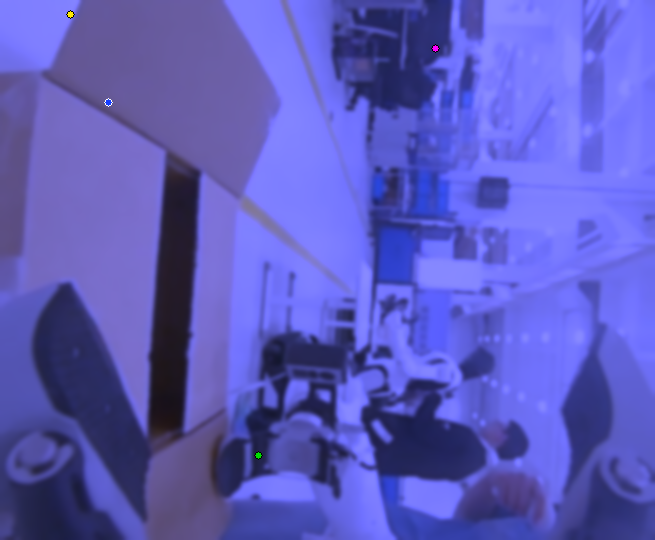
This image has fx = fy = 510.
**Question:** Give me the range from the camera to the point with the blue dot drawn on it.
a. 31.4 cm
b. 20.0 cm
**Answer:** a

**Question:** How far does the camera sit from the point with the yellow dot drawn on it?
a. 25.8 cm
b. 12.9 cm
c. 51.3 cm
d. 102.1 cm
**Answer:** c

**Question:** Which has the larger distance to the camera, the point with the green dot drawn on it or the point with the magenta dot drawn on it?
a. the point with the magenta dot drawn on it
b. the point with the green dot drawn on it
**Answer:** a

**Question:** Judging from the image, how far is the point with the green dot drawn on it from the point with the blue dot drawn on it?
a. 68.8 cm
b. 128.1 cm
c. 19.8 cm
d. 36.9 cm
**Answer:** d

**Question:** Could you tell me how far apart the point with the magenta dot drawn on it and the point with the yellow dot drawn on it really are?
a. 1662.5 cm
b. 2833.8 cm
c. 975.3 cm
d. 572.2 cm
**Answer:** d

